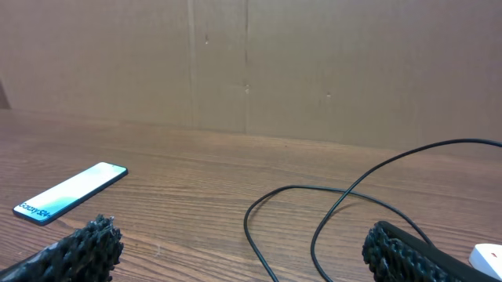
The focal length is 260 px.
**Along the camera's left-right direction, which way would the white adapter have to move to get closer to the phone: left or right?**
Left

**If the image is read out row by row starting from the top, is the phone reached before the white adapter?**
Yes

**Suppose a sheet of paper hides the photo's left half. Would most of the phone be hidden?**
Yes

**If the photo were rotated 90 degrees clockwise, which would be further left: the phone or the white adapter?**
The white adapter

